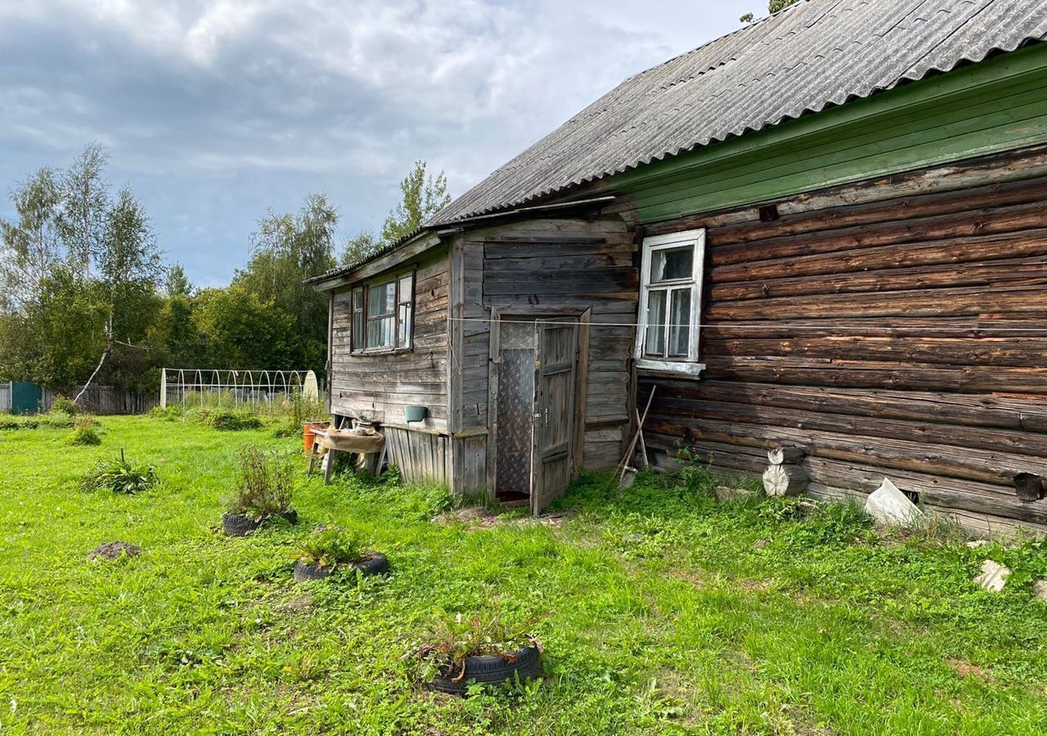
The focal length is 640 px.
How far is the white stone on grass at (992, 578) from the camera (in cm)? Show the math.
Edge pixels: (979, 570), (1005, 583)
True size ≈ 20.2 cm
Size in the image = √((1005 − 979)² + (583 − 570)²) = 29 px
Depth = focal length × true size ÷ size in the image = 640 × 20.2 ÷ 29 = 445.8 cm
